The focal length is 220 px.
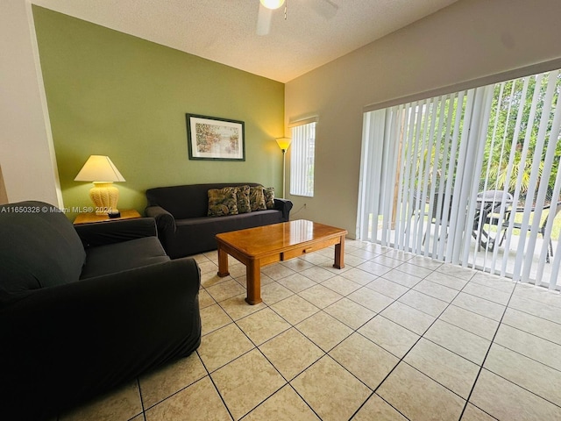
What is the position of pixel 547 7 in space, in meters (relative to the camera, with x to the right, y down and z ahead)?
(2.11, -1.61, 1.77)

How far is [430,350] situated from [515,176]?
1829mm

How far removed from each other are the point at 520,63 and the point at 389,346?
8.43 ft

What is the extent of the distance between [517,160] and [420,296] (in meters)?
1.51

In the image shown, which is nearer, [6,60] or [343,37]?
[6,60]

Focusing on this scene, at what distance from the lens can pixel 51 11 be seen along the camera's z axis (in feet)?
7.66

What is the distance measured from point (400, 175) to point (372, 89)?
1210 millimetres

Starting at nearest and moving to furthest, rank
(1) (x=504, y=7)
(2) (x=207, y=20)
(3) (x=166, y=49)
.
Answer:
(1) (x=504, y=7)
(2) (x=207, y=20)
(3) (x=166, y=49)

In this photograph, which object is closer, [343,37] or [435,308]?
[435,308]

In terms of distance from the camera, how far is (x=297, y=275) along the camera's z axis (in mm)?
2307

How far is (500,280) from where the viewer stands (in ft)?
7.14

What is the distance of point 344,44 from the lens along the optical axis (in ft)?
9.66

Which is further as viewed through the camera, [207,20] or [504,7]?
[207,20]

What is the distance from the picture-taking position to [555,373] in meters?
1.20

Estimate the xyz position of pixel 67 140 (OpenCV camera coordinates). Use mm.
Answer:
(-2420, -790, 2535)

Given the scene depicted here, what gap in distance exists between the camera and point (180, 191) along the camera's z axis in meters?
3.15

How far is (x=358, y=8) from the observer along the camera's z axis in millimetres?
2268

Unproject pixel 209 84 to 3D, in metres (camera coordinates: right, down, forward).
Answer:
(-1.08, -1.91, 3.39)

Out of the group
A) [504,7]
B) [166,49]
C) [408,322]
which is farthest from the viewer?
[166,49]

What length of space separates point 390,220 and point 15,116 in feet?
13.8

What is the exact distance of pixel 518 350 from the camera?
53.3 inches

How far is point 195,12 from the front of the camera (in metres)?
2.33

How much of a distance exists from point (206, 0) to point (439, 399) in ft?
11.3
